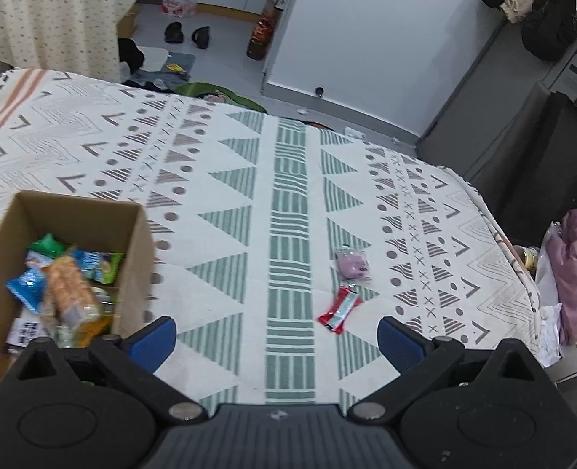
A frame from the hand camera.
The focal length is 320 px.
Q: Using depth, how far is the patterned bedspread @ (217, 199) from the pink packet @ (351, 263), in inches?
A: ~8.0 in
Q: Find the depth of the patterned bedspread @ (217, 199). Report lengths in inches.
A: ~17.0 in
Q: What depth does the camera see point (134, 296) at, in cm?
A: ~24.6 cm
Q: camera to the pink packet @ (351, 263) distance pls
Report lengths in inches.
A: ~16.2 in
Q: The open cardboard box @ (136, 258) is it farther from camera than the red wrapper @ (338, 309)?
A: no
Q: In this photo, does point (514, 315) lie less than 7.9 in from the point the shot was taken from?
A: no
